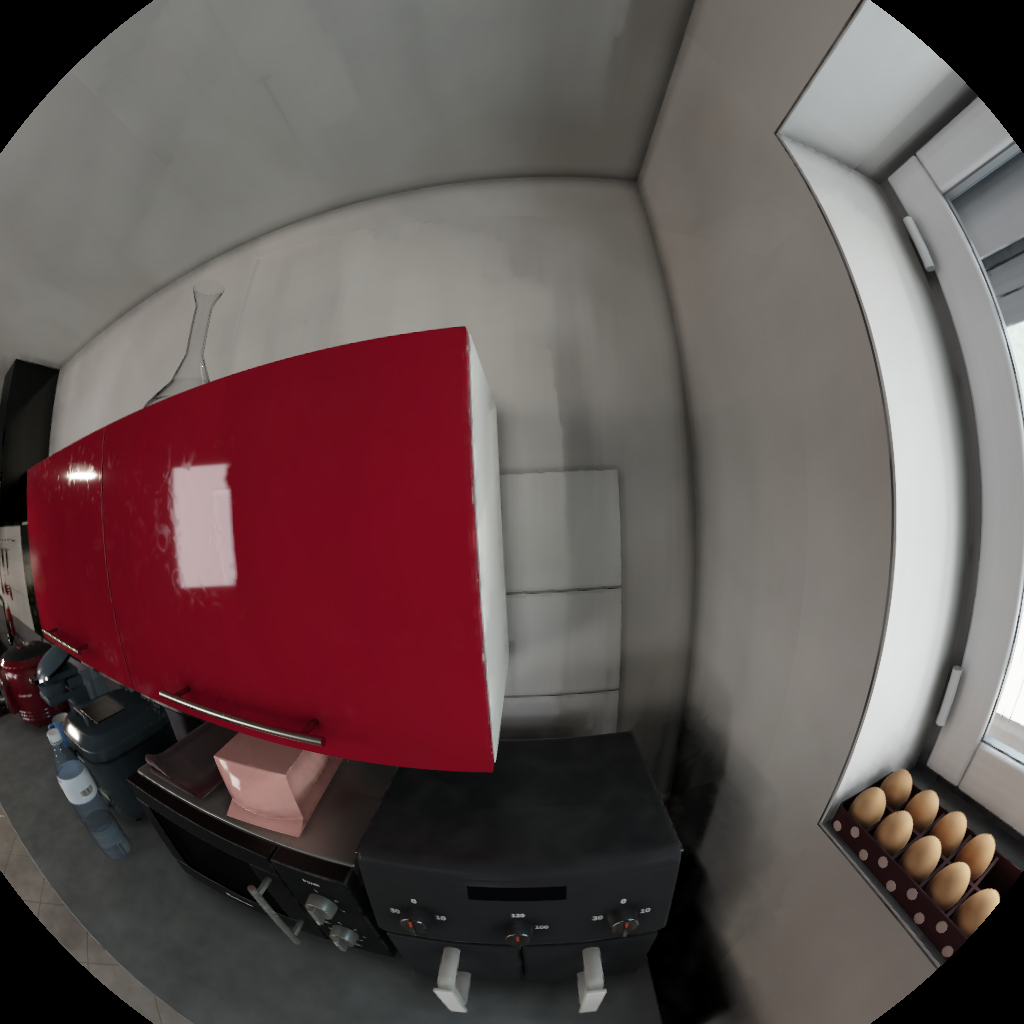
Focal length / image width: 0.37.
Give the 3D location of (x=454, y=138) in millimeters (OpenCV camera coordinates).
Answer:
(-116, -751, 485)

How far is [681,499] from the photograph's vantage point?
62.9 centimetres

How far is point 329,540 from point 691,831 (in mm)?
829

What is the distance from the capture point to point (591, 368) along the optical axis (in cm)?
62.9

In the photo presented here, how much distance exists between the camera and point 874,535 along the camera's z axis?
22.0 centimetres

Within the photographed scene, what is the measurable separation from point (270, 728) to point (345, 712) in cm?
8.9

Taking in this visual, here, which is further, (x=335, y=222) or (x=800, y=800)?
(x=335, y=222)

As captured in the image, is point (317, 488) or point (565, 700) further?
point (565, 700)

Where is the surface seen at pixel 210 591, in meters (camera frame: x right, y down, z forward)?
(-0.345, 0.091, 0.328)

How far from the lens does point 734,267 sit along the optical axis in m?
0.377

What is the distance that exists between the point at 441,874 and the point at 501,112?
1.131m

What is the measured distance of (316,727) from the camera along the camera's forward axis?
0.327 meters

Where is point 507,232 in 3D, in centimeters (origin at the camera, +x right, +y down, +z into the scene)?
(-0.9, -57.4, 62.6)

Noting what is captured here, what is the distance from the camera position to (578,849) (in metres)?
0.269

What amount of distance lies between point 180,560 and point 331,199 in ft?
2.763

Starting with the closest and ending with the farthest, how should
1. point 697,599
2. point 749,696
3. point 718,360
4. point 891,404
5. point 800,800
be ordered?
point 891,404, point 800,800, point 749,696, point 718,360, point 697,599

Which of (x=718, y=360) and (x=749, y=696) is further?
(x=718, y=360)

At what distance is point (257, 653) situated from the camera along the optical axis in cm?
32.7

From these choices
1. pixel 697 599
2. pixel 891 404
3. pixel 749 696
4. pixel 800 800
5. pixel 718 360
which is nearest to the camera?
pixel 891 404

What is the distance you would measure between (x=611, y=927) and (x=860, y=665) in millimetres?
359

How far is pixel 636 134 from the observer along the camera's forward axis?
0.459 meters

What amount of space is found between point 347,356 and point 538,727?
27.02 inches

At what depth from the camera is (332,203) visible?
24.19 inches
